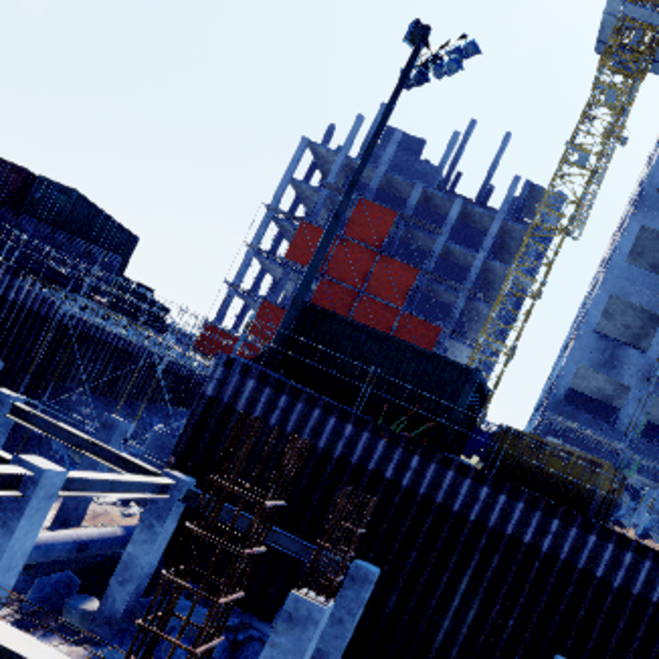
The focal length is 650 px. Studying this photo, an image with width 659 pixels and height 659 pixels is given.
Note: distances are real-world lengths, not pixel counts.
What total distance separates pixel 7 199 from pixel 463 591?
32764mm

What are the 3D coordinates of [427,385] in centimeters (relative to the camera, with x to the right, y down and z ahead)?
(287, 166, 1838)

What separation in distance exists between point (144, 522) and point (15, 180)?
92.9 feet

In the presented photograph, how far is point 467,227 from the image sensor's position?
212 ft

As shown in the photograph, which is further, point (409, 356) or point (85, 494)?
point (409, 356)

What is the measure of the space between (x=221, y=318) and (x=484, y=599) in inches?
1977

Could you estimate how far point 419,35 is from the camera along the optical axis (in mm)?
20605

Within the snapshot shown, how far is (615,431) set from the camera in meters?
30.3

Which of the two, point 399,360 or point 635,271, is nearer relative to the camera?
point 399,360

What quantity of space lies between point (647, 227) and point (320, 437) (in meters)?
24.1

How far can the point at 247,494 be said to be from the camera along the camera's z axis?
4820 millimetres

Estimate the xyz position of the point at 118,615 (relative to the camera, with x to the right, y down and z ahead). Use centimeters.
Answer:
(-486, 670, 1491)

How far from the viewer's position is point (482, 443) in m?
28.5

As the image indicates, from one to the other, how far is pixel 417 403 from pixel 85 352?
68.5 feet

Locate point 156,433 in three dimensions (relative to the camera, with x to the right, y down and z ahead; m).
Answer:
(-7.08, 4.56, 27.97)

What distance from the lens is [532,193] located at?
230 ft

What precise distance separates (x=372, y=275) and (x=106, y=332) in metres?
29.1

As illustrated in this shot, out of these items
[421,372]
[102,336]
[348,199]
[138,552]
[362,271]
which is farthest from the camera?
[362,271]

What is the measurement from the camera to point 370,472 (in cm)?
1688

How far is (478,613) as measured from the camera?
15363 millimetres

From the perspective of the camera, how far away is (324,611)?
30.0 feet

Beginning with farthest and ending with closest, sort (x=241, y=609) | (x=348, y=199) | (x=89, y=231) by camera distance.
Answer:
(x=89, y=231)
(x=348, y=199)
(x=241, y=609)
